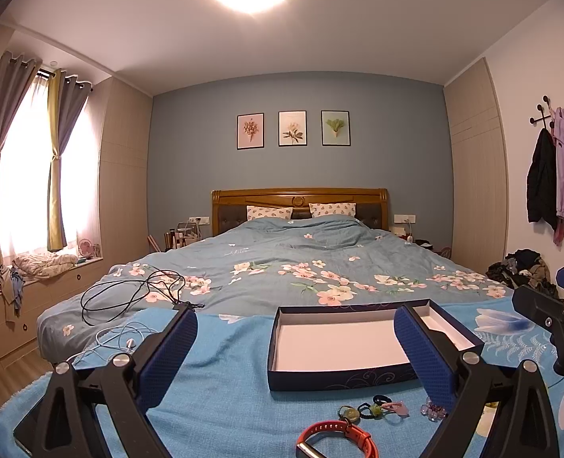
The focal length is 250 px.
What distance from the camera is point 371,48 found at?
1751 mm

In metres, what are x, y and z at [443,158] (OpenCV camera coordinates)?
(1.789, -0.817, 2.233)

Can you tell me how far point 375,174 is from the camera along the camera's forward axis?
92.80 inches

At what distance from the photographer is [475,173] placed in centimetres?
181.2

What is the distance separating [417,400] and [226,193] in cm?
249.3

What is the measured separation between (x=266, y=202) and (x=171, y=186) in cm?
118.5

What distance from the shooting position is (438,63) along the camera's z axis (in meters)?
1.694

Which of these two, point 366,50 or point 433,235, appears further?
point 433,235

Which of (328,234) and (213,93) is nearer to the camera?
(328,234)

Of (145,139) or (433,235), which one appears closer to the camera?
(433,235)

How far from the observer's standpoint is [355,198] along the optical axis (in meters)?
2.315

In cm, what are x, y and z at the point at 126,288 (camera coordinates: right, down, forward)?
(-58.2, 21.4, 75.8)

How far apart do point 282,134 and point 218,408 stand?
2517mm

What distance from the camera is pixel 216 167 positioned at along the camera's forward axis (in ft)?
8.358

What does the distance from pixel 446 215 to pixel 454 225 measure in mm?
156

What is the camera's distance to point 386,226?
2296 millimetres

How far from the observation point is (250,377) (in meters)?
0.266
